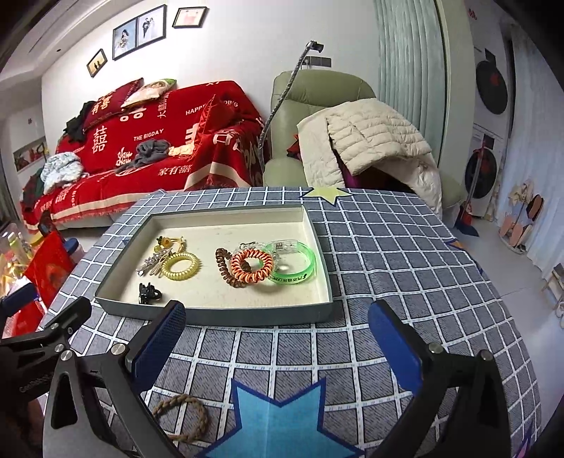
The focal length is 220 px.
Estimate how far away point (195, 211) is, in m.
0.36
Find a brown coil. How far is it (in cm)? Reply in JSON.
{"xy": [238, 260], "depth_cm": 25.8}
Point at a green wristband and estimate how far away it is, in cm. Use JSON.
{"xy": [275, 247], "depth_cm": 30.2}
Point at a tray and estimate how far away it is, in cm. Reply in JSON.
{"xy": [210, 301], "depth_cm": 24.3}
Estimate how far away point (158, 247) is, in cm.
31.0
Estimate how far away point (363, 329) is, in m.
0.20
